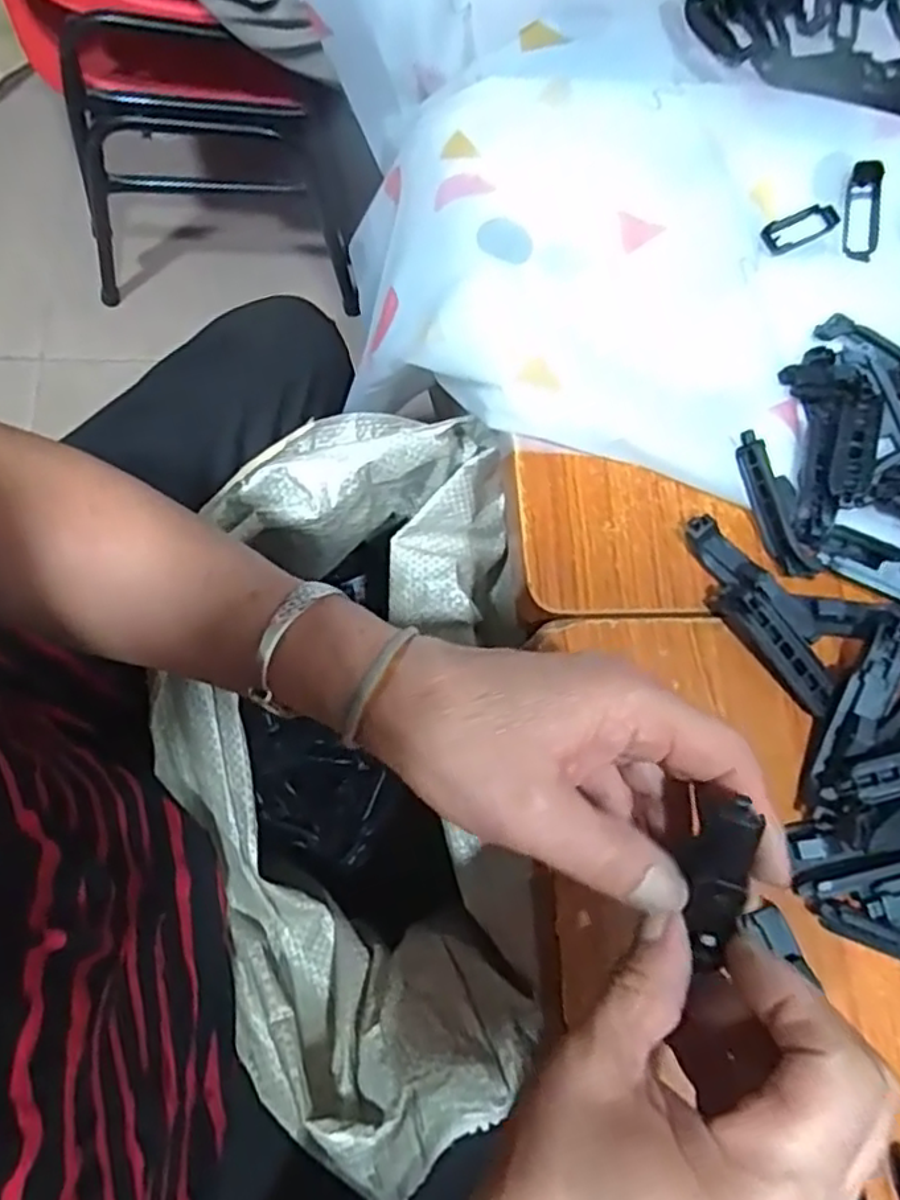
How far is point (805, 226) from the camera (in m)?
0.438
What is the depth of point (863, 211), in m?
0.431
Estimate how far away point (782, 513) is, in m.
0.378
